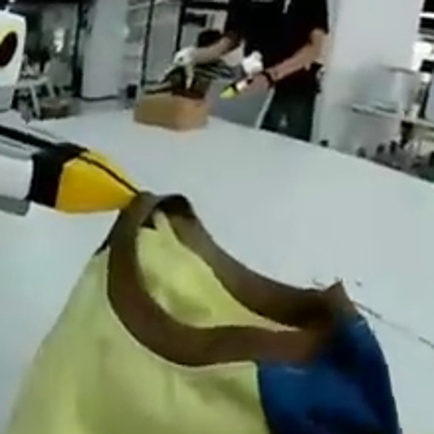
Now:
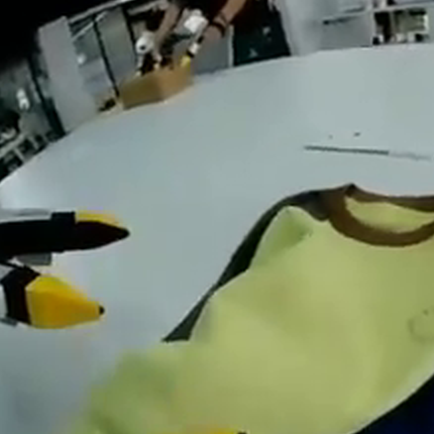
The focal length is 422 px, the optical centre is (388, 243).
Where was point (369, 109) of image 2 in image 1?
[372, 252]
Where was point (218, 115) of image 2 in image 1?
[234, 186]
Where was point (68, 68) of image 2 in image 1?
[111, 34]
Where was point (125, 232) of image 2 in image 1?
moved
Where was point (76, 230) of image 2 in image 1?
moved
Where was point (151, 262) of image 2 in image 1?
hidden
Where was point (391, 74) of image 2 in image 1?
[401, 214]
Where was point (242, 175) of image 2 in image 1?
hidden
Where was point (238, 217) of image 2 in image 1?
hidden
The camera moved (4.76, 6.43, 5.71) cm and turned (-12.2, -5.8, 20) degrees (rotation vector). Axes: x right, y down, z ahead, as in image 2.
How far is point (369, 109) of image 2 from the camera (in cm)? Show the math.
Match in image 1: (372, 252)
Lens distortion: too large to triangulate
Depth by eye ≈ 57.2 cm
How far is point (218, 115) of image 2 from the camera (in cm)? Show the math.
Match in image 1: (234, 186)
Lens distortion: too large to triangulate
Depth by eye ≈ 74.6 cm
